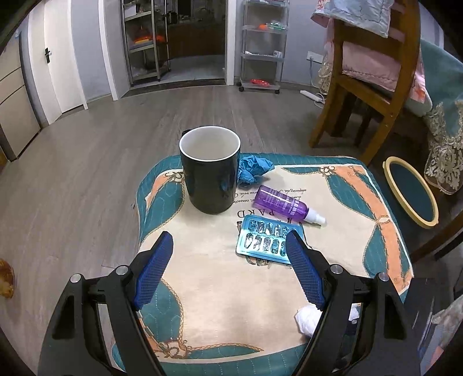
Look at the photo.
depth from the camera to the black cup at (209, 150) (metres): 0.256
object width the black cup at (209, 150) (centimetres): 7.1
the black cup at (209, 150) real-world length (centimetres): 13.6
